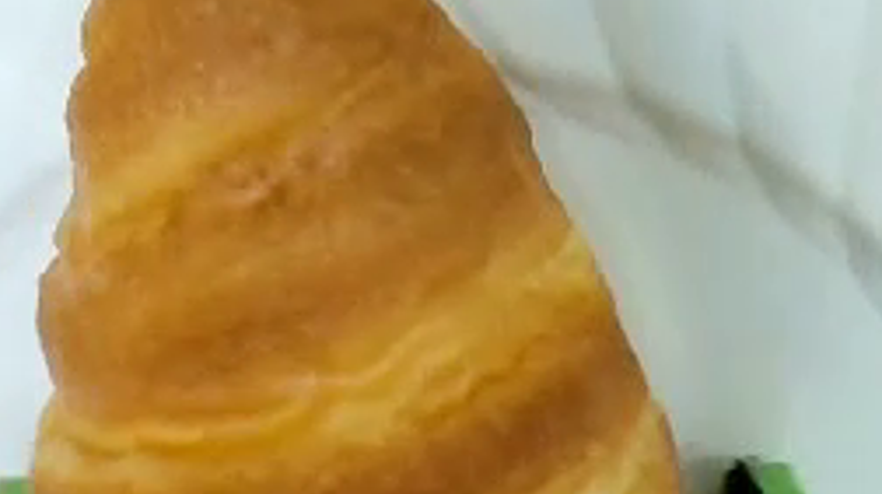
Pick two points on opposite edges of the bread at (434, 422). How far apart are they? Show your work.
Physical size ≈ 5.5 cm
Edge pixels: (43, 422), (663, 422)
Apparent size = 663 - 43 = 620 px
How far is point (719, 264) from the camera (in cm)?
13.0
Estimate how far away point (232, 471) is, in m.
0.101
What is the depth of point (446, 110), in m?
0.104
